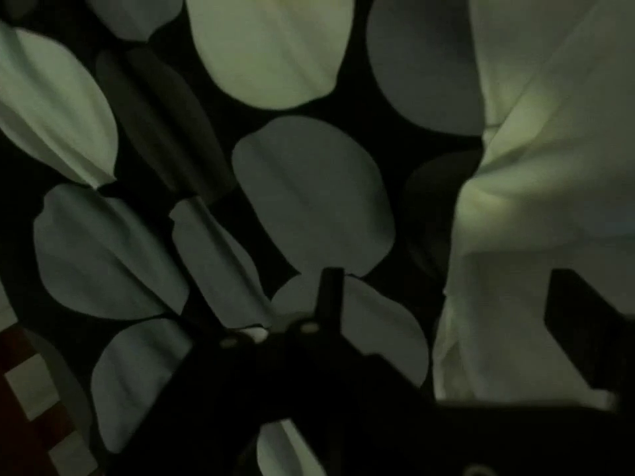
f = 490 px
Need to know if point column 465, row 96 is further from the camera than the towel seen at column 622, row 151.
yep
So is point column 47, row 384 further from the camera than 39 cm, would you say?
yep
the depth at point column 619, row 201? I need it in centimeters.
16.8 cm
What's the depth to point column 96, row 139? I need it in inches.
12.6 in
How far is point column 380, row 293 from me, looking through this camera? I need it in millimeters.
259 mm
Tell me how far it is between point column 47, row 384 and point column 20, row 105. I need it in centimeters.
31.2 cm
